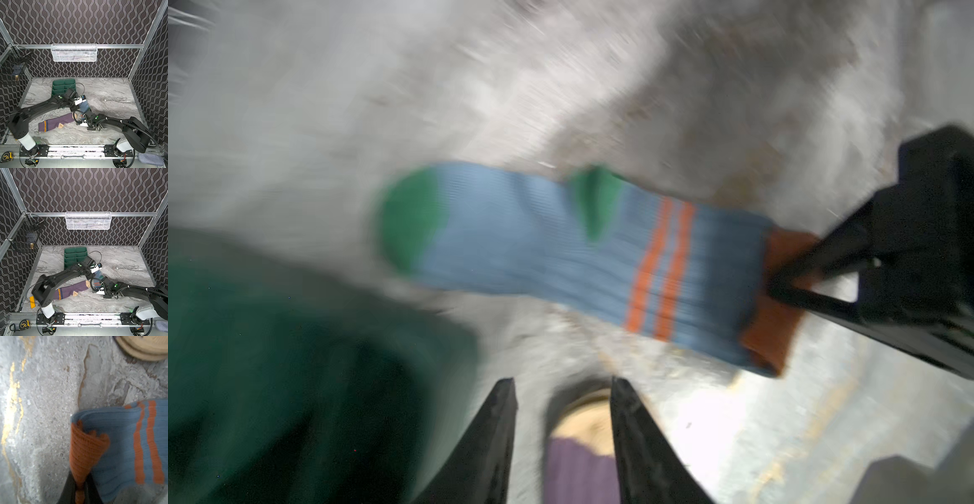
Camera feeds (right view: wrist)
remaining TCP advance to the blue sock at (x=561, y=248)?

13.1 cm

